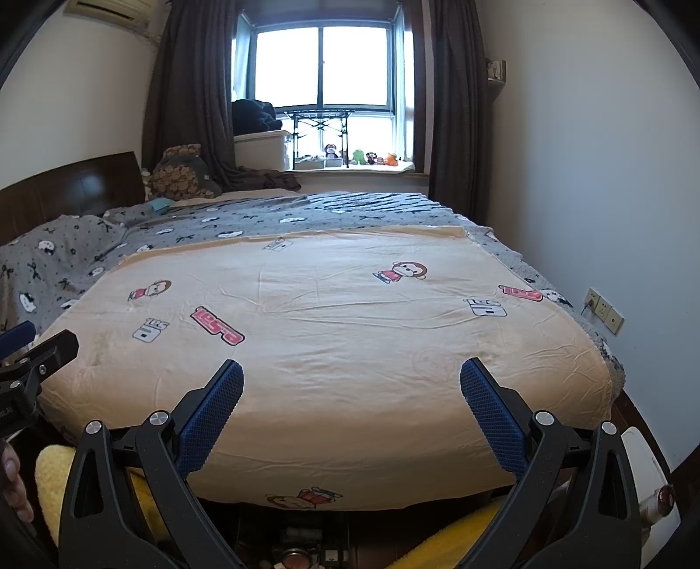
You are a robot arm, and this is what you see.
1. Is the point at <397, 310> in front of the point at <229, 244>, as seen from the camera?
1) No
2) Yes
2
2. Is the point at <379, 133> in front of the point at <151, 261>, as seen from the camera?
1) Yes
2) No
2
3. Is the point at <164, 154> in front of the point at <338, 85>, as seen from the camera?
1) Yes
2) No
1
4. How far does the camera sit from the point at <373, 184>?
1) 8.8 ft
2) 4.1 ft
3) 6.0 ft
3
5. How far are the point at <338, 85> and the point at <379, 133> from each other?
1) 0.6 ft
2) 2.1 ft
3) 1.1 ft
2
